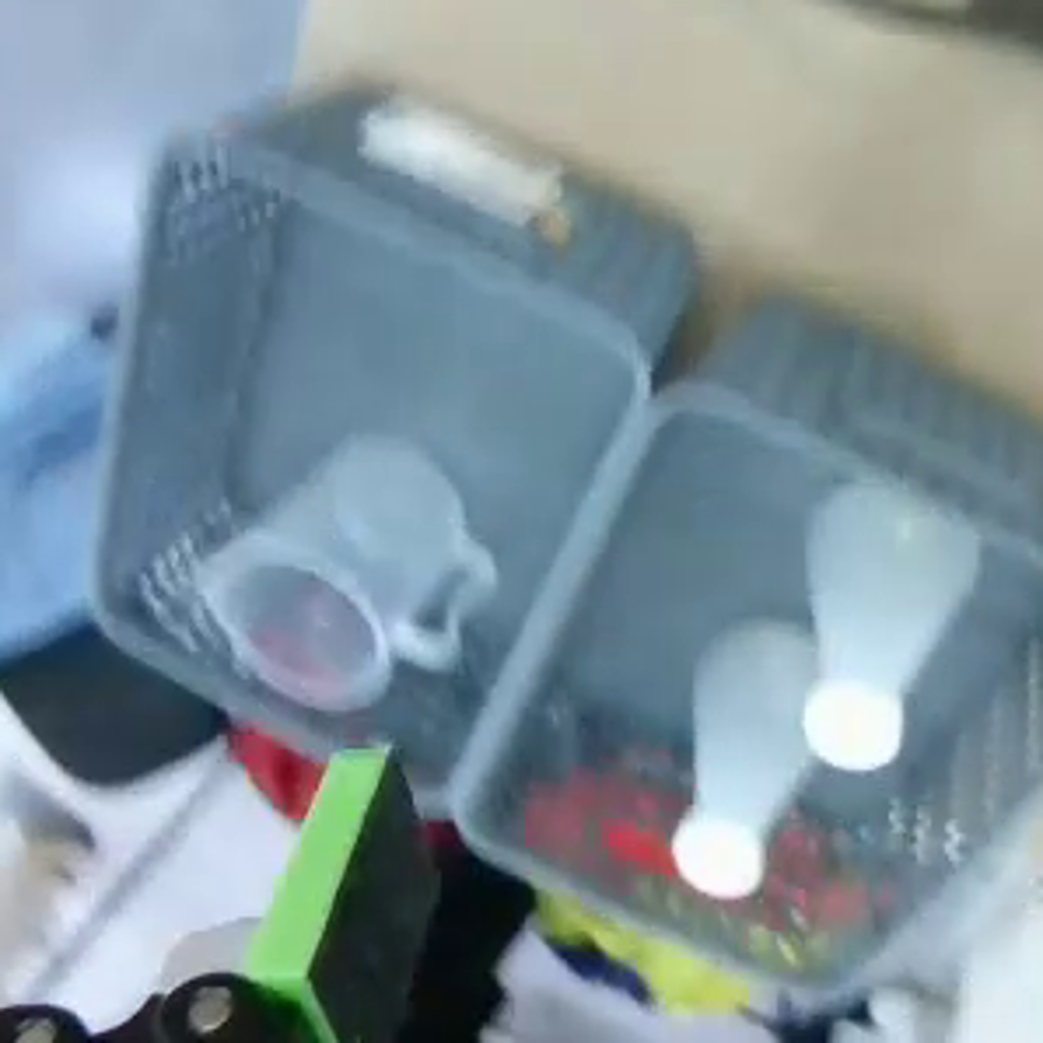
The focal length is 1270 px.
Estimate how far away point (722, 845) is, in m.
0.55
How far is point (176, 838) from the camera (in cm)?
234.3
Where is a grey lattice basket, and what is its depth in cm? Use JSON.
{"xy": [330, 299], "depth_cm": 64.0}
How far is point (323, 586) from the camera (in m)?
0.65
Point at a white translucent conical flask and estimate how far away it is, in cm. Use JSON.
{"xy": [757, 670], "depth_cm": 62.7}
